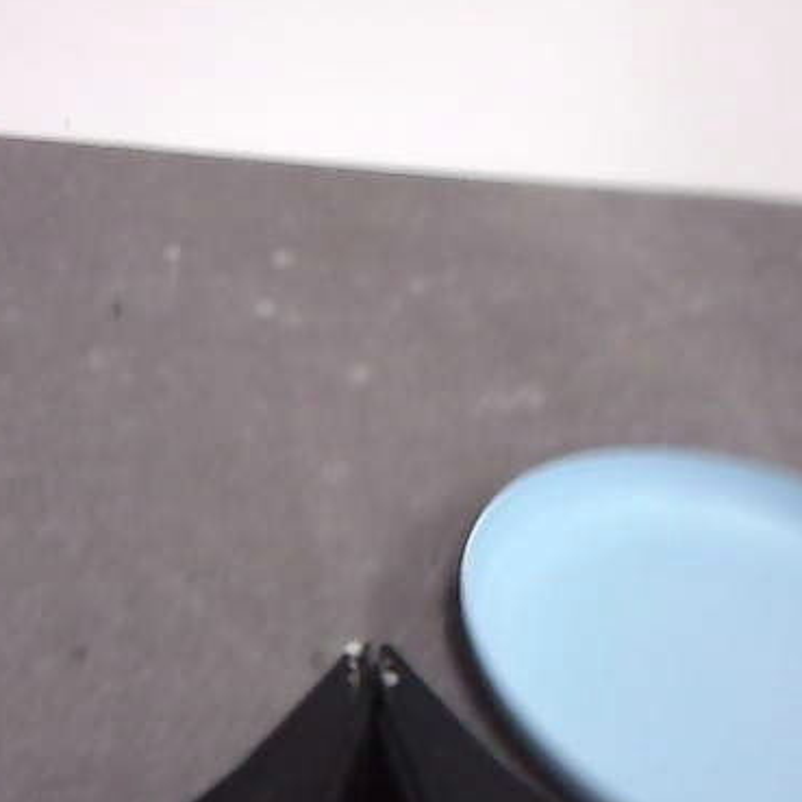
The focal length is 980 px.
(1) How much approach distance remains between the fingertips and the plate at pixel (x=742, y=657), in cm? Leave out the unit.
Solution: 17.6
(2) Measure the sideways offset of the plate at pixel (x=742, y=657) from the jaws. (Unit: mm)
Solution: right 125
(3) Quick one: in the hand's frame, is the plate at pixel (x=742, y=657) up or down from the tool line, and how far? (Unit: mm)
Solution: down 101
